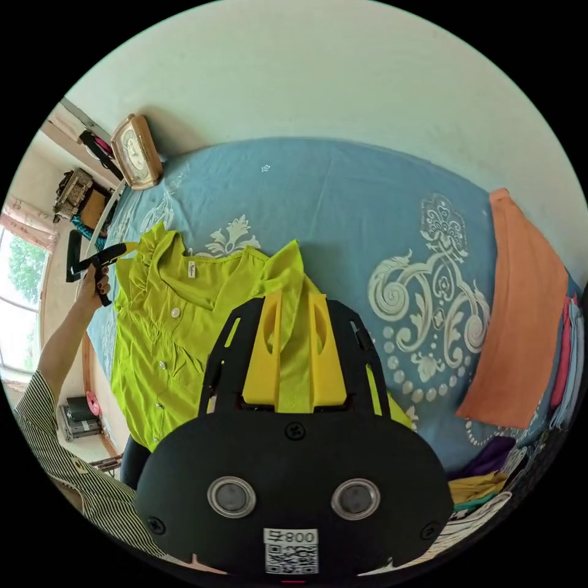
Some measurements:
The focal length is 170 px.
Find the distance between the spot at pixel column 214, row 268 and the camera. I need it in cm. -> roughly 32.8 centimeters
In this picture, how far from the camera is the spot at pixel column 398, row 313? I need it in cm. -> roughly 24.3 centimeters
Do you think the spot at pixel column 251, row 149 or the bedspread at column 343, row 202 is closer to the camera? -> the bedspread at column 343, row 202
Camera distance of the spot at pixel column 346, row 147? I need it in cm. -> roughly 30.9 centimeters
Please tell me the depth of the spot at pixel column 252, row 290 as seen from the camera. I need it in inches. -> roughly 11.4 inches
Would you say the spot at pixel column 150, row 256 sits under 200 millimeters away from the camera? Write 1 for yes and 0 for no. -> 0
